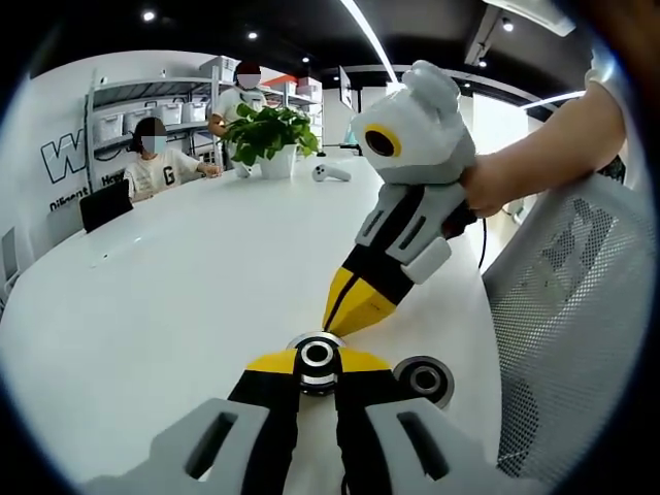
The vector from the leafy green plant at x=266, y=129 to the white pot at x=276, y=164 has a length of 13.9 cm.
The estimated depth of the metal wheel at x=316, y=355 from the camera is 12.6 cm.
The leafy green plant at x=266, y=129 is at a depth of 64.2 cm.
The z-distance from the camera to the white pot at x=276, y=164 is 73.4 cm.
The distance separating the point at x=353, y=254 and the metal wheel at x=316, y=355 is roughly 8.1 cm.
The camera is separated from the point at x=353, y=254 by 16.8 cm.
